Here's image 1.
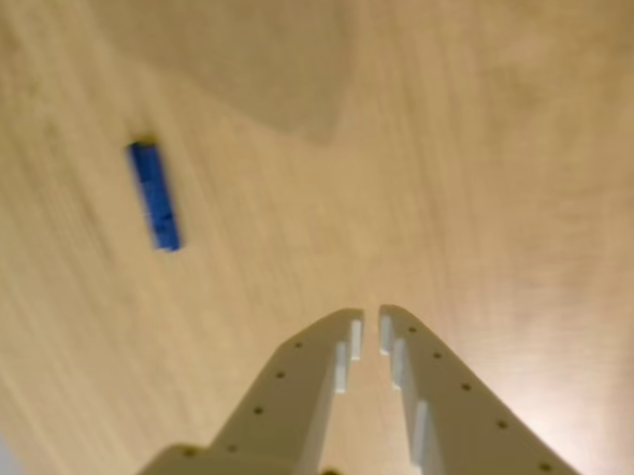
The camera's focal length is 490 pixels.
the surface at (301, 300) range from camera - 21.0cm
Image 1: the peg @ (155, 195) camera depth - 19.5cm
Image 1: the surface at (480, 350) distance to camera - 20.1cm
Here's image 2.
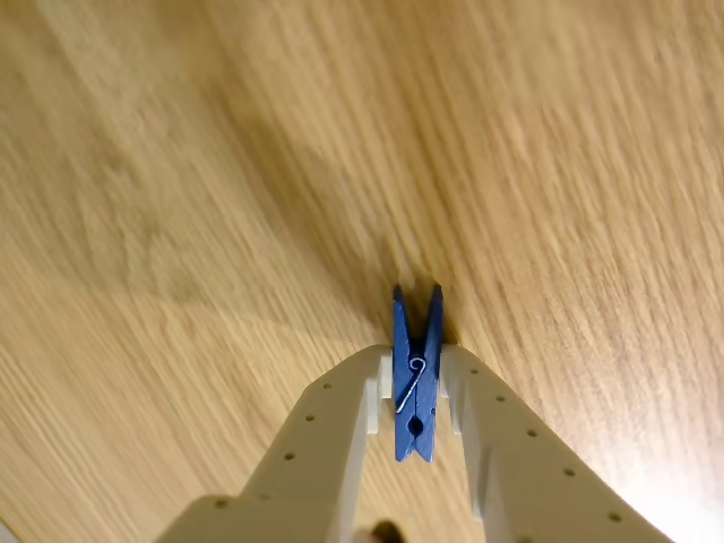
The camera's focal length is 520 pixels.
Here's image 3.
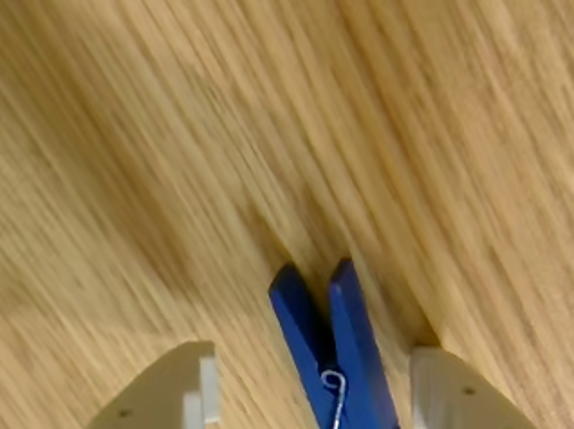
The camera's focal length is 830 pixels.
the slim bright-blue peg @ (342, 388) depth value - 13.4cm
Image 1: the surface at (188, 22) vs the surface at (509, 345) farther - the surface at (509, 345)
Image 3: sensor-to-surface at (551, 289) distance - 13.5cm
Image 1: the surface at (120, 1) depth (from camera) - 16.4cm
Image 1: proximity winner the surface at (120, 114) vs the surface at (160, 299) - the surface at (120, 114)
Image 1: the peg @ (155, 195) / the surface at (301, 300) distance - 7.6cm
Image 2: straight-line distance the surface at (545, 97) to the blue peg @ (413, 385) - 7.7cm
